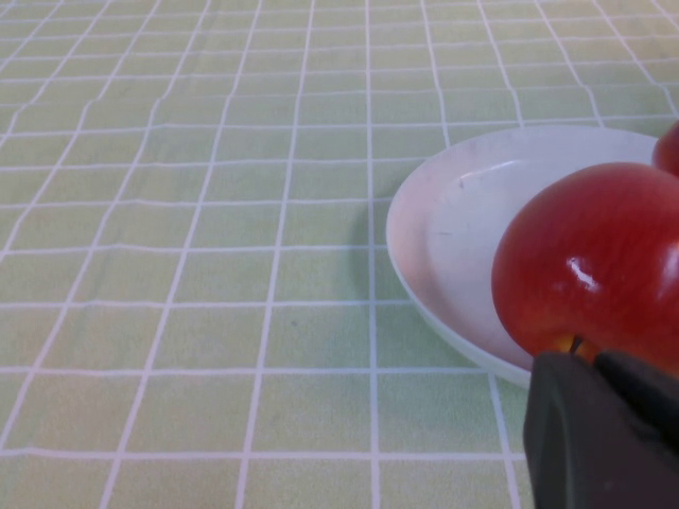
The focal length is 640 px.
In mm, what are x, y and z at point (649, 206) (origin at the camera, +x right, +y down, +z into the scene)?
(104, -21, 215)

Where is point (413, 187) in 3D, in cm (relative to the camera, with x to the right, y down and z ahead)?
(4.1, -4.3, 33.9)

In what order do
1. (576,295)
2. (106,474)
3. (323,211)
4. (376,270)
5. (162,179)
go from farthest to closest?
(162,179), (323,211), (376,270), (106,474), (576,295)

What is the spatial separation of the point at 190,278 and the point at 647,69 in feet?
1.160

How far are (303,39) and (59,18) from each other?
0.774 feet

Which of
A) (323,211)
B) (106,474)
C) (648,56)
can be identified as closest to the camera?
(106,474)

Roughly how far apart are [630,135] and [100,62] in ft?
1.287

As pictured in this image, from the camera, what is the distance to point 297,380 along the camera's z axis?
0.890 feet

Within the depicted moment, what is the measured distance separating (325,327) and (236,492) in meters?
0.085

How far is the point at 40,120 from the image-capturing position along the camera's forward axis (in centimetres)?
44.7

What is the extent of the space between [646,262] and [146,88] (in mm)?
382

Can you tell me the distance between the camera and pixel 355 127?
0.420 meters

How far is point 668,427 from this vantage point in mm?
83

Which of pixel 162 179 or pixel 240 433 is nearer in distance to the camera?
pixel 240 433

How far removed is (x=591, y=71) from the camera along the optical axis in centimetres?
45.9

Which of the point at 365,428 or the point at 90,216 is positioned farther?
the point at 90,216

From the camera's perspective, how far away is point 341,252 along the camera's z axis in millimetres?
330

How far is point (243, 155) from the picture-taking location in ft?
1.317

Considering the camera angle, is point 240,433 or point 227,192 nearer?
point 240,433

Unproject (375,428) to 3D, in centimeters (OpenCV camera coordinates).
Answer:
(1.5, 6.3, 25.2)

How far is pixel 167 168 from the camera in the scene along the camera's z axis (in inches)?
15.59

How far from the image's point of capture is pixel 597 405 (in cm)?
8.6

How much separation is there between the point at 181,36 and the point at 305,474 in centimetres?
42.4
